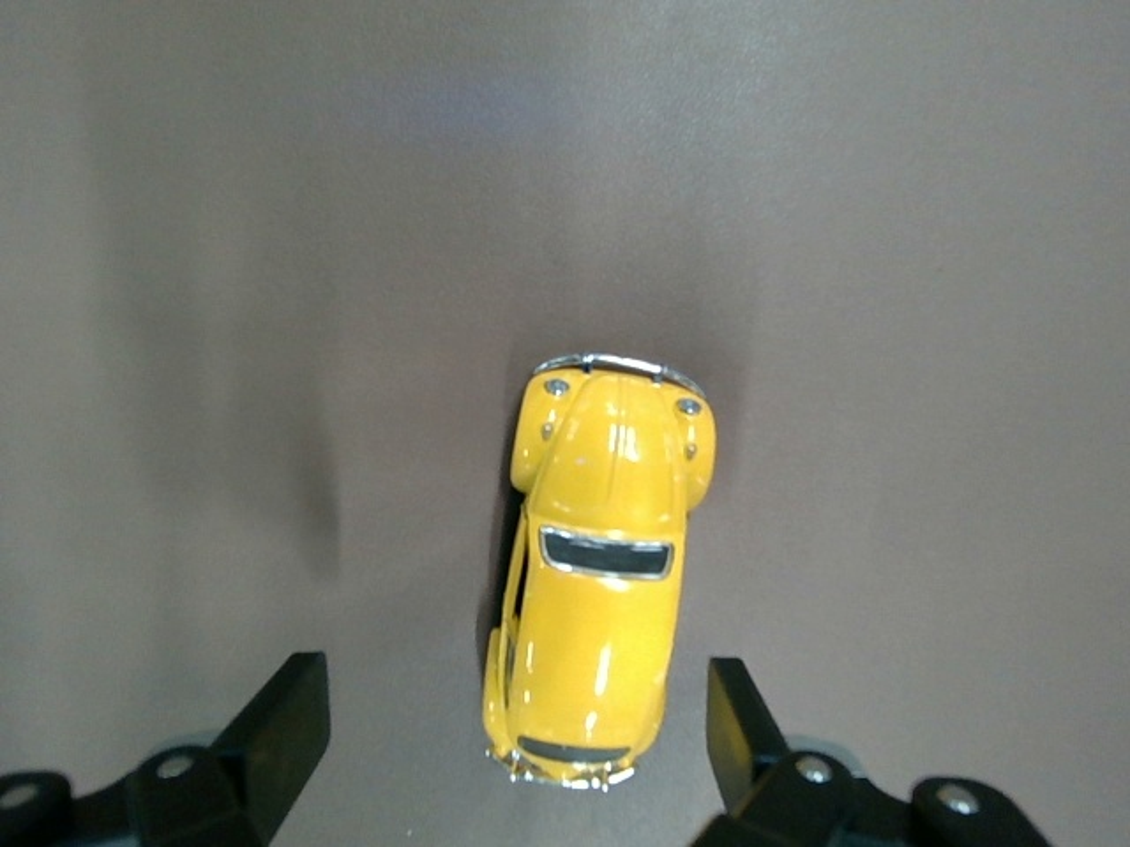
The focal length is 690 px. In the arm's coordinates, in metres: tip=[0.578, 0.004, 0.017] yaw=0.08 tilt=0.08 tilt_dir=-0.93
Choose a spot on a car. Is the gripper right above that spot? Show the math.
Car: pixel (597, 586)
Spot straight below the gripper: (524, 674)
Gap right in the picture ≈ 0.016 m
Gap up in the picture ≈ 0.029 m
Picture right, in the arm's axes = (cos(yaw), sin(yaw)) = (cos(0.08), sin(0.08)) = (0.997, 0.080)
Picture up, in the arm's axes = (-sin(yaw), cos(yaw)) = (-0.080, 0.997)
Move = gap right × picture right + gap up × picture up = 0.016 × (0.997, 0.080) + 0.029 × (-0.080, 0.997) = (0.014, 0.030) m
Target = tip + move = (0.578, 0.004) + (0.014, 0.030) = (0.592, 0.034) m
Length of the move = √(0.014² + 0.030²) = 0.033 m
Lined up (within 0.02 m)? 0.033 ≥ 0.02, so no
